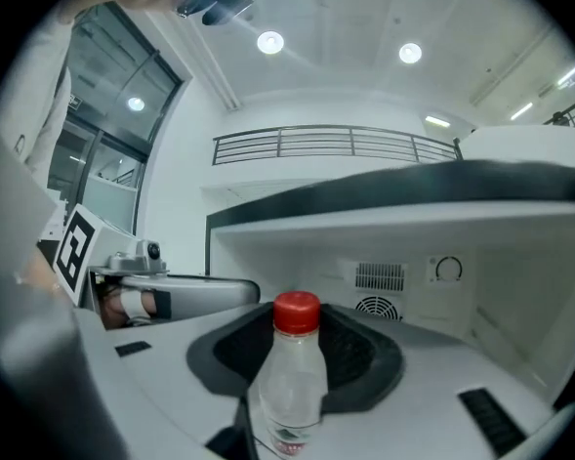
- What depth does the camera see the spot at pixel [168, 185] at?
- 2.14 meters
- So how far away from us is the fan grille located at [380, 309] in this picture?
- 0.22 meters
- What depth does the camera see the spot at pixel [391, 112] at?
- 2.68 meters
